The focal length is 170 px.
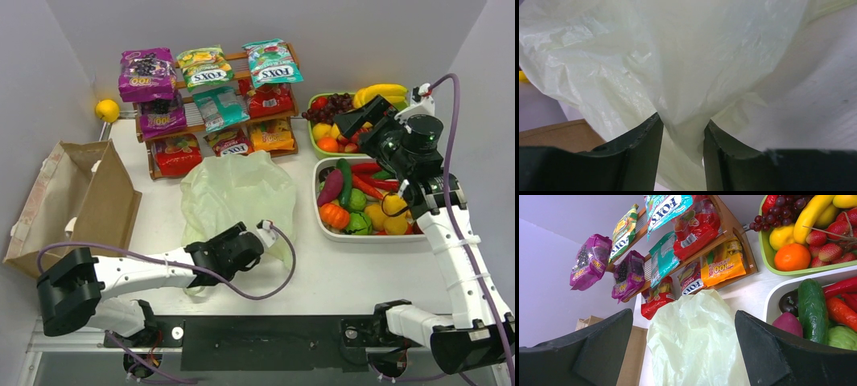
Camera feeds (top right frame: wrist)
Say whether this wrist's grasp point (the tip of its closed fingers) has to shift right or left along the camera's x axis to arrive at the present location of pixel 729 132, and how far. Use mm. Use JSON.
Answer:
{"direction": "right", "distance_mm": 56}

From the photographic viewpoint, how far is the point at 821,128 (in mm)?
154

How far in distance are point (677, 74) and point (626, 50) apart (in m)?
0.069

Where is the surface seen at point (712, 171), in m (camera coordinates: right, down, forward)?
(0.011, 0.031, 0.073)

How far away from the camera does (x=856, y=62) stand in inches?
5.25

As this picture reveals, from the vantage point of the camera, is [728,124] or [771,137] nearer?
[771,137]

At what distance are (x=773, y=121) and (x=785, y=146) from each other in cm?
2.9

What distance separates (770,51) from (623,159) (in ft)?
0.491

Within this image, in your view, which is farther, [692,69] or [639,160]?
[692,69]

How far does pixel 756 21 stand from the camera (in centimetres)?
15.4

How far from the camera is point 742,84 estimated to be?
0.510 feet

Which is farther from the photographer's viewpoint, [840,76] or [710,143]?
[840,76]

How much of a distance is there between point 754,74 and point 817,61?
0.054 meters

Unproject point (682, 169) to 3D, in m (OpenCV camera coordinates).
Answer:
(-0.004, 0.060, 0.143)

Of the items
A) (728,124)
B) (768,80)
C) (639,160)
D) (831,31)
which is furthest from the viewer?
(728,124)

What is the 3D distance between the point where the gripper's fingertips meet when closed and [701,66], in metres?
0.050

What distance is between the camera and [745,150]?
0.073 m

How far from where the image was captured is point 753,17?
0.155m

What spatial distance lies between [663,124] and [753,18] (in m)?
0.123

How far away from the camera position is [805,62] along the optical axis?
15.4 centimetres

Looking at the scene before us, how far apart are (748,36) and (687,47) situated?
0.058 metres

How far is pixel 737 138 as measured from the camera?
0.203 metres

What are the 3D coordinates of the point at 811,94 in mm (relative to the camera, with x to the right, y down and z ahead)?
(113, -3, 154)

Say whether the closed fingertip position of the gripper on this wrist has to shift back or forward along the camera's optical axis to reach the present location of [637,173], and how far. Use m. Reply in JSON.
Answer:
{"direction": "back", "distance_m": 0.074}

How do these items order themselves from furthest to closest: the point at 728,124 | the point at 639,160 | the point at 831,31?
the point at 728,124 > the point at 831,31 > the point at 639,160

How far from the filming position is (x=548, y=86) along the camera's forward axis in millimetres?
195

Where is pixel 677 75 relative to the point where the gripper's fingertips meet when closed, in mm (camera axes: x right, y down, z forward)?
(-4, -37, 10)
